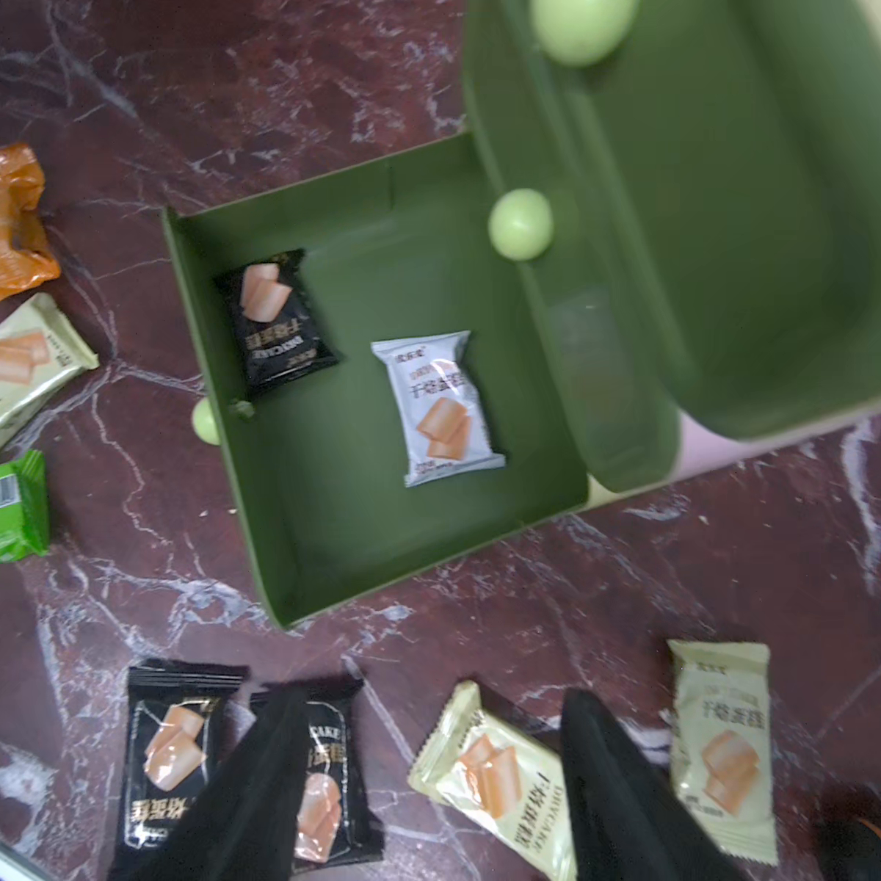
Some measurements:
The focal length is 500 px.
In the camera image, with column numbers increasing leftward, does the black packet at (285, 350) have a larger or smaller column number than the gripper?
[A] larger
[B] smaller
[A]
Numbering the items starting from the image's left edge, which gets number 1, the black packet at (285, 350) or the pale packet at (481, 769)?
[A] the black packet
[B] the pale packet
[A]
